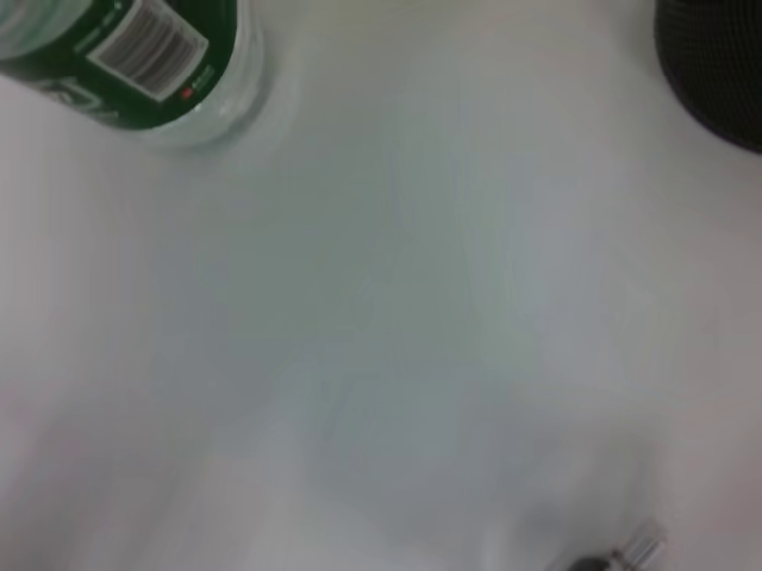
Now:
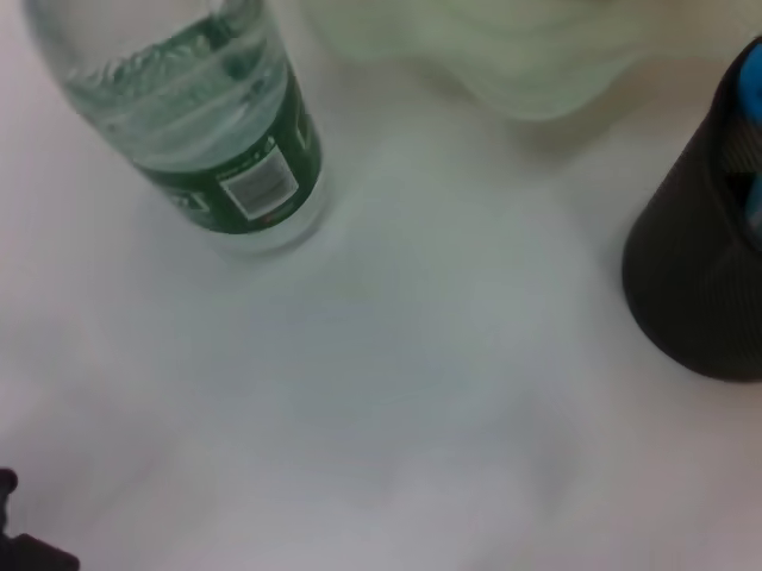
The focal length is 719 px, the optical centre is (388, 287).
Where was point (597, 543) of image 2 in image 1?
[685, 394]
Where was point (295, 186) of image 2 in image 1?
[202, 40]
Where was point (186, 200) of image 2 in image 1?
[65, 94]
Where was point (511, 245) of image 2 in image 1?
[507, 50]
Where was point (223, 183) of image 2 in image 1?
[91, 57]
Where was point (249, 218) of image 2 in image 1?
[158, 99]
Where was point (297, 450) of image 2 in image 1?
[304, 362]
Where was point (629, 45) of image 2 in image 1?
out of view
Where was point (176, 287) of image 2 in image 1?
[126, 208]
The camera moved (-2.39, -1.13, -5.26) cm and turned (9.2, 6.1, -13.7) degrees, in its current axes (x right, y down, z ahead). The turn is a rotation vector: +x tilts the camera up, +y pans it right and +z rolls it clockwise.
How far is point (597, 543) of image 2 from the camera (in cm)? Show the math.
Match in image 1: (685, 394)
Lens distortion: small
With the camera's turn undone = (685, 394) rotated by (-9.2, -6.1, 13.7) degrees = (563, 569)
Disparity in x = 563 − 597 = -34 px
Pixels from centre = 563 − 388 = 175 px
Depth = (focal length × move right − pixels from centre × move ahead) / disparity = (719 × (-2.39) − 175 × (-5.26)) / (-34) = (-1718.41 − (-920.5)) / (-34) = -797.91 / (-34) = 23.5 cm
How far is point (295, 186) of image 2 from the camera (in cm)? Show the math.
Match in image 1: (202, 40)
Lens distortion: small
With the camera's turn undone = (202, 40) rotated by (-9.2, -6.1, 13.7) degrees = (179, 113)
Disparity in x = 179 − 295 = -116 px
Pixels from centre = 179 − 388 = -209 px
Depth = (focal length × move right − pixels from centre × move ahead) / disparity = (719 × (-2.39) − (-209) × (-5.26)) / (-116) = (-1718.41 − 1099.34) / (-116) = -2817.75 / (-116) = 24.3 cm
